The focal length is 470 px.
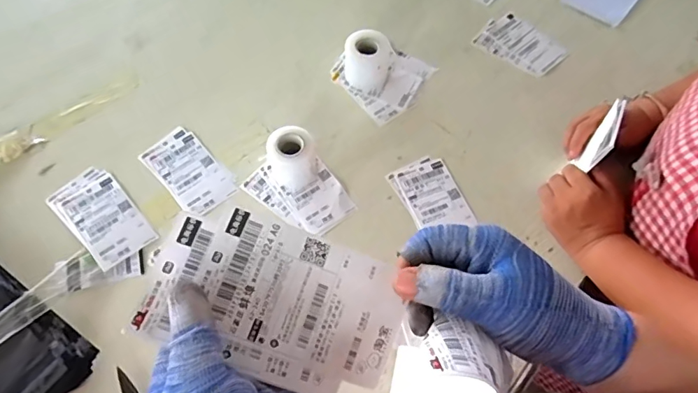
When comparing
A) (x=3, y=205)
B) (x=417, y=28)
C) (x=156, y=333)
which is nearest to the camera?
(x=156, y=333)

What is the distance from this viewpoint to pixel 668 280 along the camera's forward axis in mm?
486

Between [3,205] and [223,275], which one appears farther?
[3,205]

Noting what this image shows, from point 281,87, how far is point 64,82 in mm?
337

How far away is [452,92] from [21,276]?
64.4 centimetres

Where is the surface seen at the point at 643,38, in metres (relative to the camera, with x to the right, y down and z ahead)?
(0.490, -0.263, 0.774)

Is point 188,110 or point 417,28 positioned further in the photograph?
point 417,28

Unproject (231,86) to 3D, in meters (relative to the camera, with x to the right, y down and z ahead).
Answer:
(-0.180, -0.169, 0.715)

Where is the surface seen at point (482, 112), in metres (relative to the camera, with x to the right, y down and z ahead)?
(0.204, -0.129, 0.713)

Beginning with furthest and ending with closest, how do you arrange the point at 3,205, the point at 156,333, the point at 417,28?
the point at 417,28 > the point at 3,205 > the point at 156,333

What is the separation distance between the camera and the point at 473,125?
70.3 centimetres

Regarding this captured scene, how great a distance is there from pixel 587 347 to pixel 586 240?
0.336 meters

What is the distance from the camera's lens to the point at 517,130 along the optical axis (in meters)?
0.698

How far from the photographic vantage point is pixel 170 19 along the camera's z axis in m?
0.793

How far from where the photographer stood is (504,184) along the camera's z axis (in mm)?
661

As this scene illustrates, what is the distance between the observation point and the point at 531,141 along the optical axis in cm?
68.6

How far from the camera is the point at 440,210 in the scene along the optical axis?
2.099 feet

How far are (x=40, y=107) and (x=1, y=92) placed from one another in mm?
72

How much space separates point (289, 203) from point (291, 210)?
0.035 feet

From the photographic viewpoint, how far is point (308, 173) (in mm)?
626

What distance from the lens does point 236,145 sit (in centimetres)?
67.5

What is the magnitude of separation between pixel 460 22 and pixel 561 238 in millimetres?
398

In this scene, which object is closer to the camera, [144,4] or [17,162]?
[17,162]
